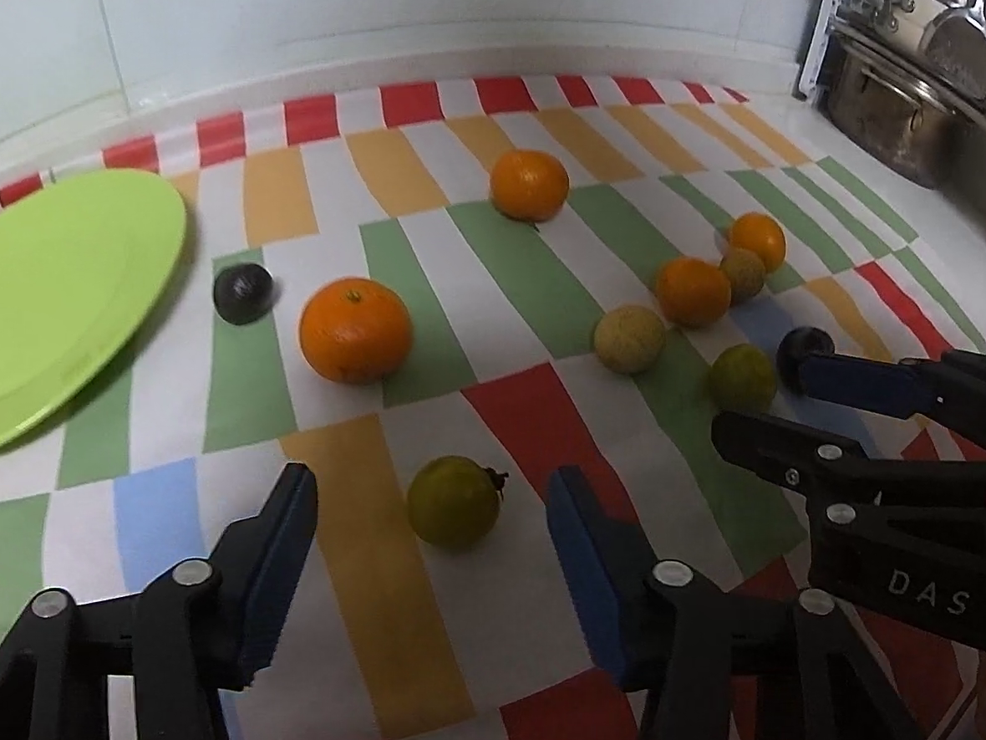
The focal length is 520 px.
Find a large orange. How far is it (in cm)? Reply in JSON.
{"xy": [355, 332], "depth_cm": 17.6}
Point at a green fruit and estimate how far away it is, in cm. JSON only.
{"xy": [453, 502], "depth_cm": 14.2}
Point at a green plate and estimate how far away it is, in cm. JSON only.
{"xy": [35, 302], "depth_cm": 22.3}
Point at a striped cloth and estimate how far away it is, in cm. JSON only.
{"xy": [434, 713], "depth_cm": 11.8}
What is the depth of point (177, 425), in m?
0.18
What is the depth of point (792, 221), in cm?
28.1
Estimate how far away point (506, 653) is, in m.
0.13
